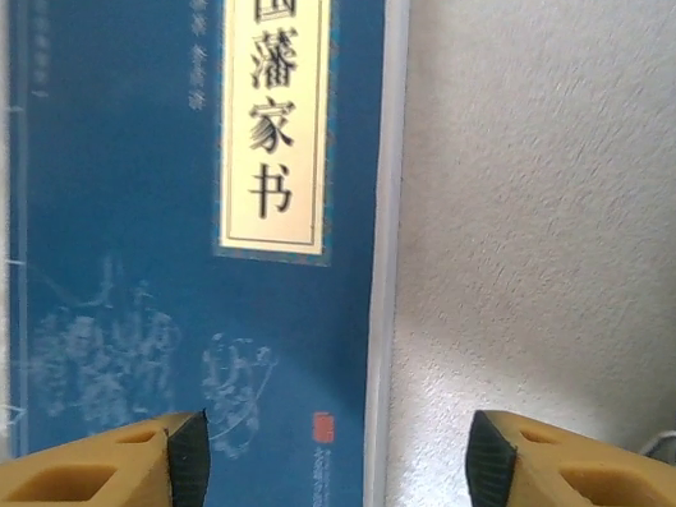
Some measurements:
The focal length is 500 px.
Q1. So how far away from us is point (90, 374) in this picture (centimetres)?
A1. 15.2 centimetres

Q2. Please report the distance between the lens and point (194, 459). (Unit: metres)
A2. 0.087 metres

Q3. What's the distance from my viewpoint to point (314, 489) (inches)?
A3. 4.9 inches

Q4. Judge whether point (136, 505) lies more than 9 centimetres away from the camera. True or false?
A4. false

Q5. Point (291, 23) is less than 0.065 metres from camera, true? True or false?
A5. false

